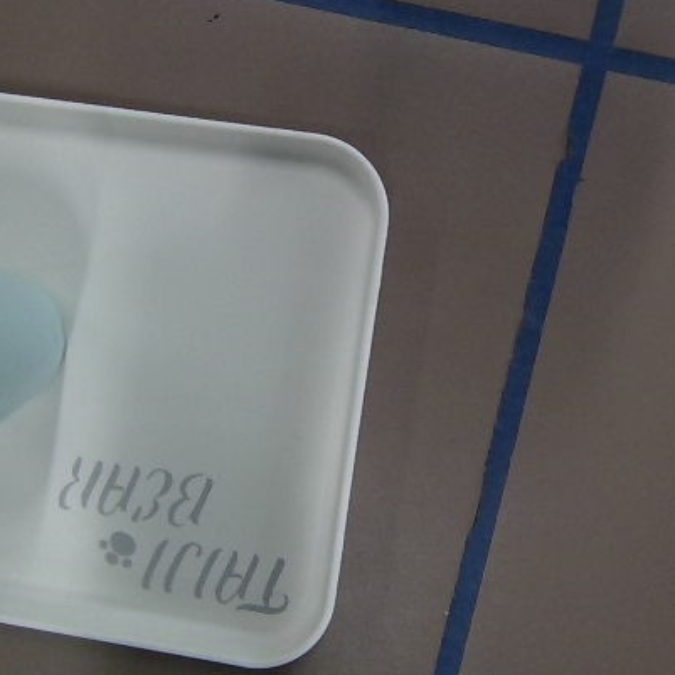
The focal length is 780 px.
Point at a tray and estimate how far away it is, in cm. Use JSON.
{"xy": [238, 386], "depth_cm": 33.0}
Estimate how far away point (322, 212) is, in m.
0.325
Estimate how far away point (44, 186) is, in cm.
33.4
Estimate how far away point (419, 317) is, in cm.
32.5
